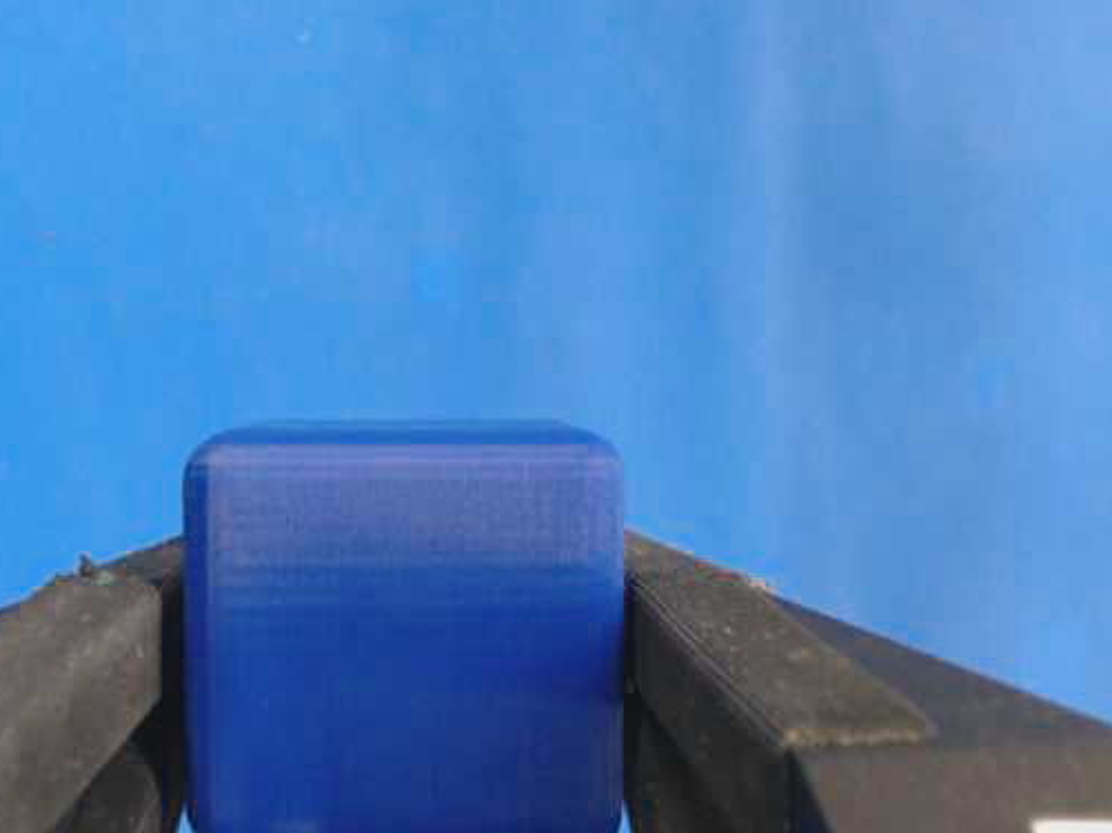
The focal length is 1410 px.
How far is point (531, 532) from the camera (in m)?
0.135
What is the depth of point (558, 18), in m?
0.341
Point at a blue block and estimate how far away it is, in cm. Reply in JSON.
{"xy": [400, 636], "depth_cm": 13.5}
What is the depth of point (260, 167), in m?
0.343
